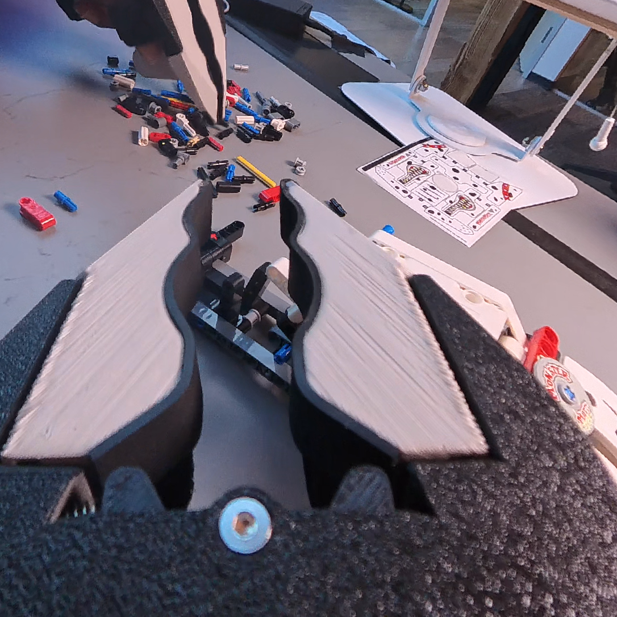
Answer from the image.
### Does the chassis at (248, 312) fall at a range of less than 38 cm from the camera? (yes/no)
yes

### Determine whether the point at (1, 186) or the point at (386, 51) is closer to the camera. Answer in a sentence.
Comparing the point at (1, 186) with the point at (386, 51), the nearer to the camera is the point at (1, 186).

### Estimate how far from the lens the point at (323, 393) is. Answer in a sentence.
The camera sees the point at (323, 393) at a depth of 7.6 cm.

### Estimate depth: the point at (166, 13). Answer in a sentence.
The estimated depth of the point at (166, 13) from the camera is 26.6 cm.

